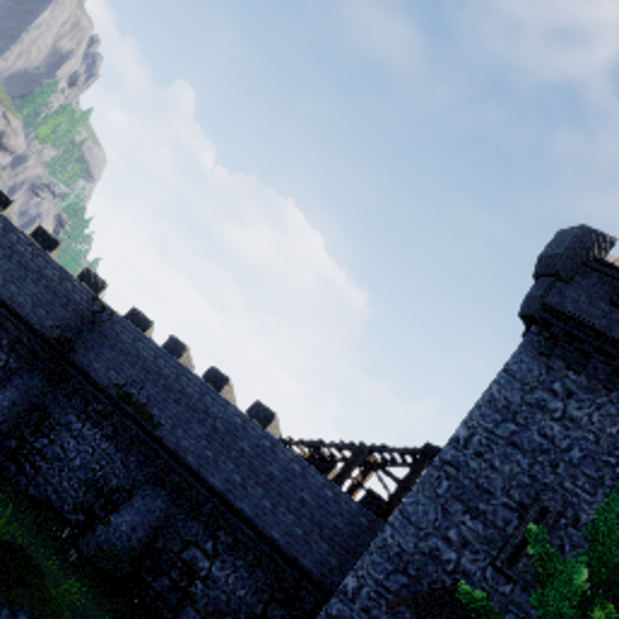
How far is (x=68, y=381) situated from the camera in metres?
32.1

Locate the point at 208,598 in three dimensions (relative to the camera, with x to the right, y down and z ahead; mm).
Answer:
(-3108, 9111, 25447)

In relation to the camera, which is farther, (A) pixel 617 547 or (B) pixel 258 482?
(B) pixel 258 482

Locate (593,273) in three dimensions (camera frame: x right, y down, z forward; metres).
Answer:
(8.39, -1.11, 22.06)

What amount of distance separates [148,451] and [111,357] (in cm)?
464

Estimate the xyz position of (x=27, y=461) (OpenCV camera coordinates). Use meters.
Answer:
(-10.65, 5.69, 30.69)

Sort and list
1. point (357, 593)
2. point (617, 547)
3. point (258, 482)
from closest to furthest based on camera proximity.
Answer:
point (617, 547) < point (357, 593) < point (258, 482)

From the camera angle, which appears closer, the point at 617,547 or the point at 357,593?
the point at 617,547

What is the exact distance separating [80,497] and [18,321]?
7.90 metres

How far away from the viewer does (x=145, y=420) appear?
95.8ft

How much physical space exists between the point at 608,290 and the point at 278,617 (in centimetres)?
1402

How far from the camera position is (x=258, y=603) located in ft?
81.4

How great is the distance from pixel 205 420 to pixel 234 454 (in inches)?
73.8

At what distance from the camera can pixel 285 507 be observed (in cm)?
2558

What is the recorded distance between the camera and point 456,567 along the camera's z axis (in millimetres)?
19780

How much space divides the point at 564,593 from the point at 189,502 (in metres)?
19.1

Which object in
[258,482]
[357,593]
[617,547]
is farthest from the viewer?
[258,482]

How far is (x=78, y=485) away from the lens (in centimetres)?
2934

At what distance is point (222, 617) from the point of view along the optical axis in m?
24.6

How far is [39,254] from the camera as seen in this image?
32357mm

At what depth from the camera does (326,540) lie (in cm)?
2455

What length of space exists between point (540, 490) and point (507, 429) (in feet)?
6.12
